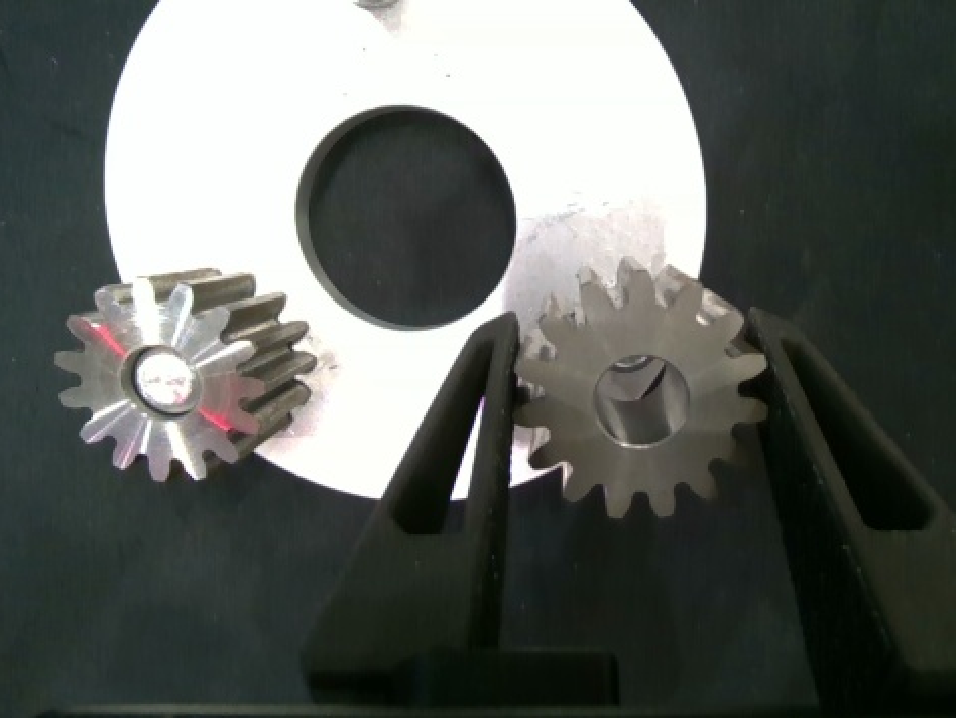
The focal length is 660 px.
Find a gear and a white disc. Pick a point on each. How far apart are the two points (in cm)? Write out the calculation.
Gear: pixel (190, 392), depth ≈ 12.7 cm
White disc: pixel (259, 73), depth ≈ 14.1 cm
Gap in the image plane ≈ 6.9 cm
Depth gap = 14.1 - 12.7 = 1.4 cm
Total distance = sqrt(gap in the image plane^2 + depth gap^2) = sqrt(6.9^2 + 1.4^2) = 7.0 cm
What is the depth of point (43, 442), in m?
0.167
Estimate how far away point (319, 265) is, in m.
0.156
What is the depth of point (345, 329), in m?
0.153
